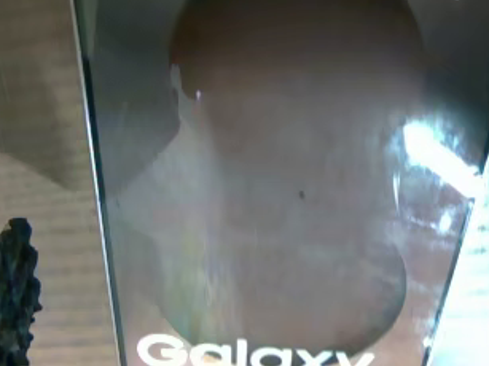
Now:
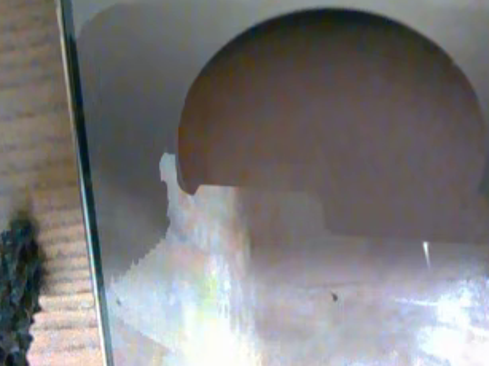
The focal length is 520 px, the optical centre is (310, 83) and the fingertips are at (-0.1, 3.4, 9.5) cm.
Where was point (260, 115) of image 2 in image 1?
[238, 40]
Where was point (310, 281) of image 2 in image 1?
[281, 184]
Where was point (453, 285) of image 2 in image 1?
[401, 186]
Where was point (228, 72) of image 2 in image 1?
[212, 5]
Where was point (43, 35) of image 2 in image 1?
out of view
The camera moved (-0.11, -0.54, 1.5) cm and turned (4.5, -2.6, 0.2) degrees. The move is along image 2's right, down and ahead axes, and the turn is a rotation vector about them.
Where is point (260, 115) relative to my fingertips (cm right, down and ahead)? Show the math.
Same point in image 1: (238, 40)
Lens distortion: small
With the camera's turn undone = (238, 40) rotated by (-4.5, 2.6, -0.2) degrees = (262, 81)
Shift in y = 81 − 115 = -34 px
Pixels from centre = 81 − 83 = -2 px
Depth = (focal length × move down − pixels from centre × move ahead) / shift = (520 × (-0.54) − (-2) × 1.5) / (-34) = (-280.8 − (-3)) / (-34) = -277.8 / (-34) = 8.2 cm
Right of the camera = (x − centre x) × depth / focal length = (260 − 310) × 8.2 / 520 = -0.8 cm
Down from the camera = (y − centre y) × depth / focal length = (115 − 83) × 8.2 / 520 = 0.5 cm
From the fingertips = (right, down, depth) − fingertips = (-0.8, 0.5, 8.2) − (-0.1, 3.4, 9.5) = (-0.7, -2.9, -1.3) cm
Between the fingers? no
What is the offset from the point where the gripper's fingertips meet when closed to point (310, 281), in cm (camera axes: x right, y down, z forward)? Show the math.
Same point in image 1: (281, 184)
Lens distortion: small
With the camera's turn undone = (281, 184) rotated by (-4.5, 2.6, -0.2) degrees = (305, 227)
Shift in y = 227 − 281 = -54 px
Pixels from centre = 227 − 83 = 144 px
Depth = (focal length × move down − pixels from centre × move ahead) / shift = (520 × (-0.54) − 144 × 1.5) / (-54) = (-280.8 − 216) / (-54) = -496.8 / (-54) = 9.2 cm
Right of the camera = (x − centre x) × depth / focal length = (310 − 310) × 9.2 / 520 = 0.0 cm
Down from the camera = (y − centre y) × depth / focal length = (281 − 83) × 9.2 / 520 = 3.5 cm
From the fingertips = (right, down, depth) − fingertips = (0.0, 3.5, 9.2) − (-0.1, 3.4, 9.5) = (0.1, 0.1, -0.3) cm
Between the fingers? yes
